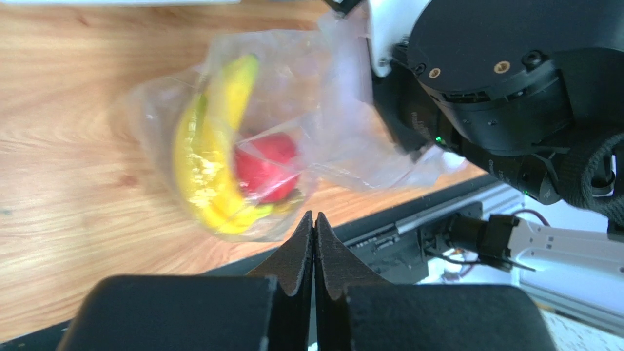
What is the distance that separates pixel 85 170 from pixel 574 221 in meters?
0.907

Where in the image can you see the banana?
(212, 153)

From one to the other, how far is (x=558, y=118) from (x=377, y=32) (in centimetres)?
10.0

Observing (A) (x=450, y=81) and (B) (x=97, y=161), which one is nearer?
(A) (x=450, y=81)

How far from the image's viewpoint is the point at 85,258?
288 millimetres

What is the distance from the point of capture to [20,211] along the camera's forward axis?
10.21 inches

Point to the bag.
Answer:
(293,109)

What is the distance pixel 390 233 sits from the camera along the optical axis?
51.7 cm

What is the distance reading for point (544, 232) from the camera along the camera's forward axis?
470mm

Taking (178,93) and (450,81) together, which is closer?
(450,81)

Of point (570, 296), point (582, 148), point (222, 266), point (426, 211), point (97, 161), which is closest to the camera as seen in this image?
point (582, 148)

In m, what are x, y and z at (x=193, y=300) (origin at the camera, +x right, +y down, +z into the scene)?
(-0.012, 0.012, 0.032)

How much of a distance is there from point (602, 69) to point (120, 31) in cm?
34.2

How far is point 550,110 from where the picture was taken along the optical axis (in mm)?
128

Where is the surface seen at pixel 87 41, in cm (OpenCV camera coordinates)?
(-19.9, -11.9, 27.2)

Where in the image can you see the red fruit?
(267, 168)

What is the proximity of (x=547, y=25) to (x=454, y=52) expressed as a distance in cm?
3.3

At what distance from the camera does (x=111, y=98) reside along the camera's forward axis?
286 mm

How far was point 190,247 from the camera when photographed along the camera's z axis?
13.42 inches

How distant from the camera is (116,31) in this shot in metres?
0.283
